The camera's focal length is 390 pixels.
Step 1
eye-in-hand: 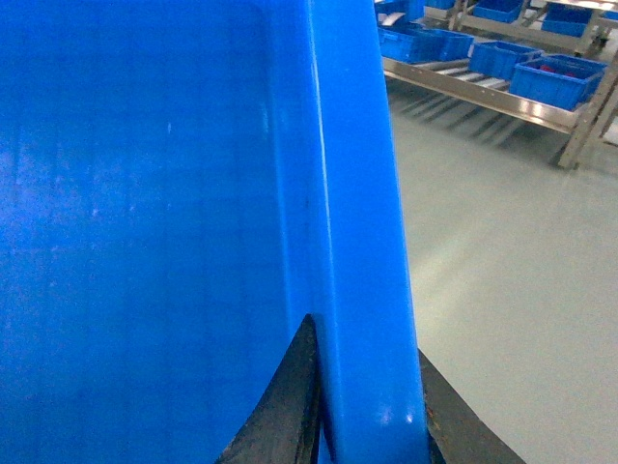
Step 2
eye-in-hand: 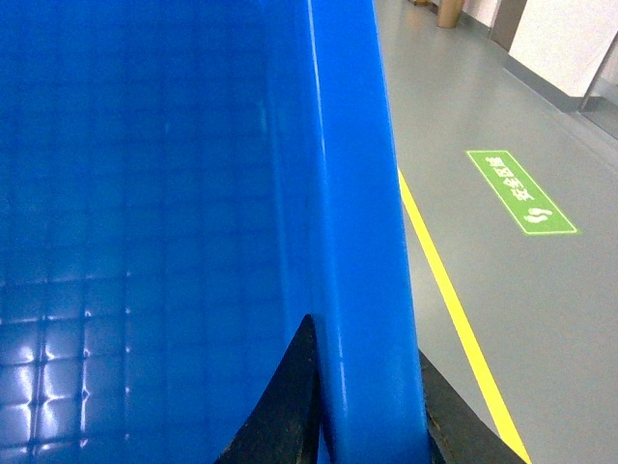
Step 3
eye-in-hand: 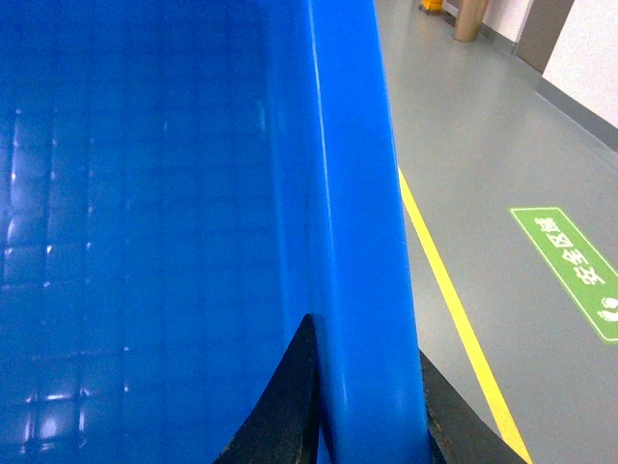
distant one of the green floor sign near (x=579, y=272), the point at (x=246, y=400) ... the green floor sign near (x=579, y=272)
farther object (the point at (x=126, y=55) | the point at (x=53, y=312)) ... the point at (x=126, y=55)
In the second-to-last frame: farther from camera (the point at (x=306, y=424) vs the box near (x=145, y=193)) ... the box near (x=145, y=193)
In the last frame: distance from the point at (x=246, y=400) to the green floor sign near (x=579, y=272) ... 1822mm
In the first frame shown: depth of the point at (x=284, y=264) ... 222mm
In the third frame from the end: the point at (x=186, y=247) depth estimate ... 220mm
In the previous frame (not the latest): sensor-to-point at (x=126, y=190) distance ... 226mm
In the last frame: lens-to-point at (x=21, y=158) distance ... 223mm
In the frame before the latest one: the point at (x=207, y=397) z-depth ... 204mm
